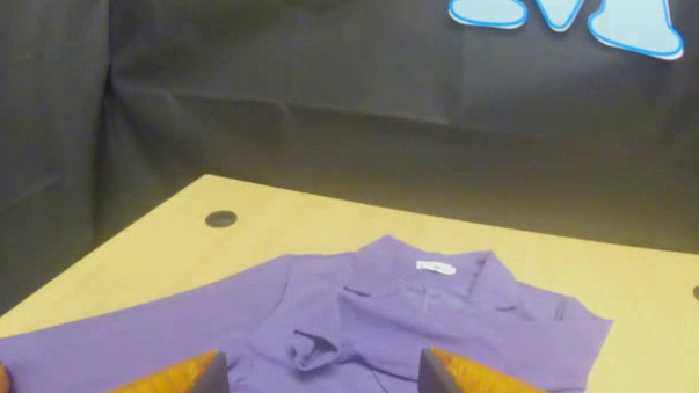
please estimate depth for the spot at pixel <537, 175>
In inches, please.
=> 21.1
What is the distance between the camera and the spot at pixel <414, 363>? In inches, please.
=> 13.0
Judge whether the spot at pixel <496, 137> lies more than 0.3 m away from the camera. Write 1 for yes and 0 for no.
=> 1
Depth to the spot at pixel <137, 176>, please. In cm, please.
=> 81.1
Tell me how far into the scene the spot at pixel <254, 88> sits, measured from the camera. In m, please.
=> 0.648
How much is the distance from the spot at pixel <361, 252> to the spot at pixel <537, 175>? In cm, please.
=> 30.9
